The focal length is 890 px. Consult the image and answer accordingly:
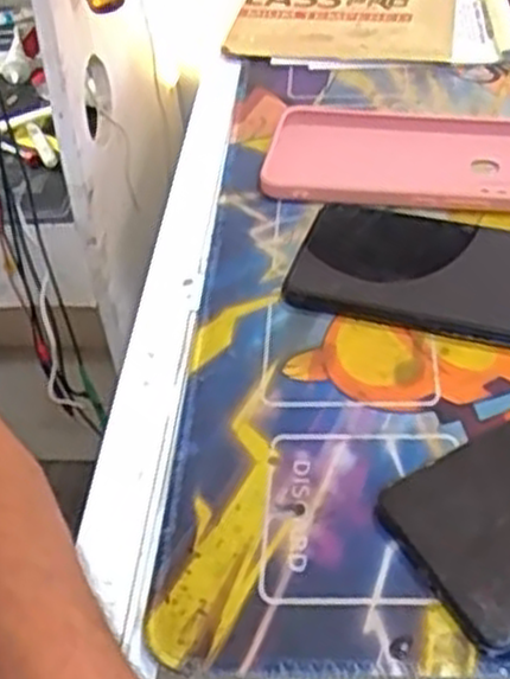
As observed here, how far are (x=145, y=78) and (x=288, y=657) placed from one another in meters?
0.925

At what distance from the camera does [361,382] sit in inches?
15.30

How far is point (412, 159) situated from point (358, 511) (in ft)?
0.752

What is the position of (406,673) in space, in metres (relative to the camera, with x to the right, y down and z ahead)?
(0.051, 0.112, 0.302)

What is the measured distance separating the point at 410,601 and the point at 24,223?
2.373ft

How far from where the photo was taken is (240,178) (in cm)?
50.2

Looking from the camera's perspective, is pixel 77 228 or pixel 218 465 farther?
pixel 77 228

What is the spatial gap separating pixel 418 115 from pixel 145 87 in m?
0.673

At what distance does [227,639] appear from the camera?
0.317 m

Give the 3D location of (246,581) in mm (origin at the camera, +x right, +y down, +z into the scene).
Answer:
(-3, 87, 328)

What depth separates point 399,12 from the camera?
1.963 ft

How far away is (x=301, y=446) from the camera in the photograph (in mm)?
366

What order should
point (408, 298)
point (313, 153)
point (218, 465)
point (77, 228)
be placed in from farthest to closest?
point (77, 228)
point (313, 153)
point (408, 298)
point (218, 465)

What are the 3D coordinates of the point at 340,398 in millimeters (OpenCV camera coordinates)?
(37, 25, 384)

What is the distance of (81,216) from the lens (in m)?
0.935

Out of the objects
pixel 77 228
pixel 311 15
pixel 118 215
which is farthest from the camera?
pixel 118 215

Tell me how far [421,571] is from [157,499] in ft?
0.355

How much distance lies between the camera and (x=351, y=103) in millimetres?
532

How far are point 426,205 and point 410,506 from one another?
0.183 m

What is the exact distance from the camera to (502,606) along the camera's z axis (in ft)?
1.005

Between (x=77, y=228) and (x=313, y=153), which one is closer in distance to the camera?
(x=313, y=153)

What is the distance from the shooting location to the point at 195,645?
315 mm

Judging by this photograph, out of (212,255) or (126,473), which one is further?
(212,255)
